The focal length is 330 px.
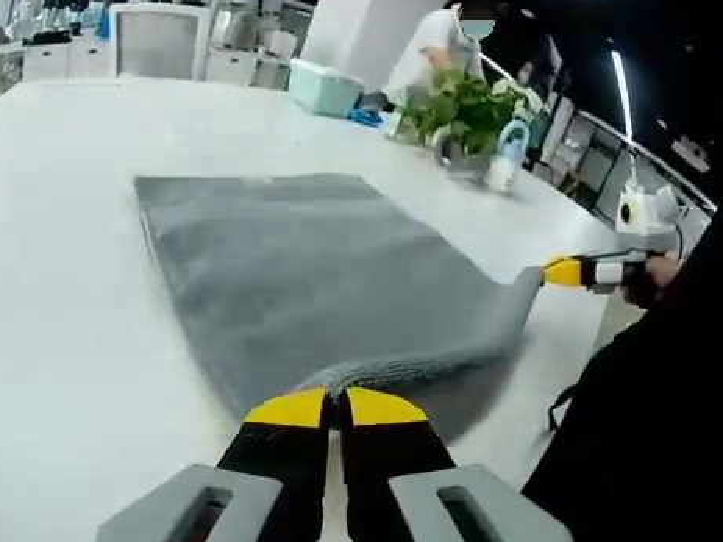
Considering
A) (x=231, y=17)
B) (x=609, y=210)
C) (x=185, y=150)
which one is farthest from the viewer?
(x=609, y=210)

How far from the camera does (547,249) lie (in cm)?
61.3

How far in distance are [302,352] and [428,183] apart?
1.748ft

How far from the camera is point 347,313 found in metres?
0.26

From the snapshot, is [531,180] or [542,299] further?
[531,180]

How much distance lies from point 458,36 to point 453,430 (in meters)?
1.77

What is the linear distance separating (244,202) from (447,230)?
0.969 ft

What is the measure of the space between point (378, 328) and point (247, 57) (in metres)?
2.73

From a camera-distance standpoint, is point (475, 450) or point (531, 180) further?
point (531, 180)

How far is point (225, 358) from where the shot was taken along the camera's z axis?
18.8cm

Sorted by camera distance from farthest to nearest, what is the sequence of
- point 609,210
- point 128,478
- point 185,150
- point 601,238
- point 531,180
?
point 609,210 → point 531,180 → point 601,238 → point 185,150 → point 128,478

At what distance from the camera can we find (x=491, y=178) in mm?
828

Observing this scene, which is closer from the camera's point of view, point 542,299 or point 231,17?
point 542,299

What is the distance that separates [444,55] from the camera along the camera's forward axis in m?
1.31

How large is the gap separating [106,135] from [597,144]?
7.01 m

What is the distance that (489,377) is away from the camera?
26.1cm

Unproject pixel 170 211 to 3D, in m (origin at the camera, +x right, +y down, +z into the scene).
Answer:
(-0.188, -0.055, 0.284)

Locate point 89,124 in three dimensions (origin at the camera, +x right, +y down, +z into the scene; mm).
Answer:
(-455, -233, 371)

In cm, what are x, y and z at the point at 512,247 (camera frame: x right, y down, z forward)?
(26.5, -3.6, 53.5)

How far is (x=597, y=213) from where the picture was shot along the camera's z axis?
5.10 m

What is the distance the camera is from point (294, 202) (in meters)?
0.39

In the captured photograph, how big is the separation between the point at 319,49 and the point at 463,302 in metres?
3.79

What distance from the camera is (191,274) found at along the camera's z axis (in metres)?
0.23
